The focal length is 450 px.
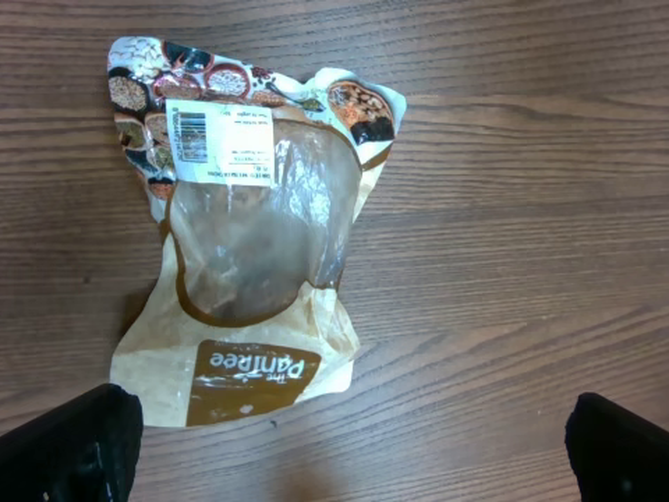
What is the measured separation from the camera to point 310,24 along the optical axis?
0.261m

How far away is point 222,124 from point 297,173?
4.3 centimetres

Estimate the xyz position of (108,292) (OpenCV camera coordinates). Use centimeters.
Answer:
(-13.7, 2.5, 27.7)

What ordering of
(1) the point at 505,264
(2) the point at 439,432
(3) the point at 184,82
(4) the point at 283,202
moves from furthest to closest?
(2) the point at 439,432
(1) the point at 505,264
(4) the point at 283,202
(3) the point at 184,82

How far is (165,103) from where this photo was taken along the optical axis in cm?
21.1

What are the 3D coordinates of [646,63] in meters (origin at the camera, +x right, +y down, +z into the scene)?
(0.218, -0.131, 0.306)

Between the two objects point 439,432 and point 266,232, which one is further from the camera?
point 439,432

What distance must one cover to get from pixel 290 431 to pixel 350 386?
54 mm

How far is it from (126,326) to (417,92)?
9.18 inches

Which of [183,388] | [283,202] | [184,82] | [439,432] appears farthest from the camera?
[439,432]

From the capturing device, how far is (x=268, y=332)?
25.2cm

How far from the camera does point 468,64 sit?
0.931 feet

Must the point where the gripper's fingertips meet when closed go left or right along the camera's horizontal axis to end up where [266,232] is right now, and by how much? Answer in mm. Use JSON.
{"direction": "left", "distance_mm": 38}

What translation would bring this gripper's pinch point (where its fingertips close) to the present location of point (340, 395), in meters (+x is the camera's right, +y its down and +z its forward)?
(0.002, 0.070, 0.231)

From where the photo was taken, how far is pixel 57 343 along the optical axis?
0.279 meters

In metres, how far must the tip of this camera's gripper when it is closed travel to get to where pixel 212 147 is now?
0.160

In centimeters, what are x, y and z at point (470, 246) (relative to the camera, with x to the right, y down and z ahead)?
(9.6, -0.3, 31.5)

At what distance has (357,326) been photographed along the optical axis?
315 millimetres

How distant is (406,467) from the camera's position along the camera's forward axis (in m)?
0.355

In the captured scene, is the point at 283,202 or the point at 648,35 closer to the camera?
the point at 283,202

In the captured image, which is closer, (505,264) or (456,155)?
(456,155)

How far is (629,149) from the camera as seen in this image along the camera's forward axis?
12.61 inches

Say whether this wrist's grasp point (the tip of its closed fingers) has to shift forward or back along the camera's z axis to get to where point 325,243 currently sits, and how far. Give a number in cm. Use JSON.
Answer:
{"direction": "forward", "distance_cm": 15.4}

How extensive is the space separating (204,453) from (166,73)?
249mm

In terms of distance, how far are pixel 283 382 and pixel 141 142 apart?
153mm

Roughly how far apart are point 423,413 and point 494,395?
6.0 cm

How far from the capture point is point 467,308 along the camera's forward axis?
328mm
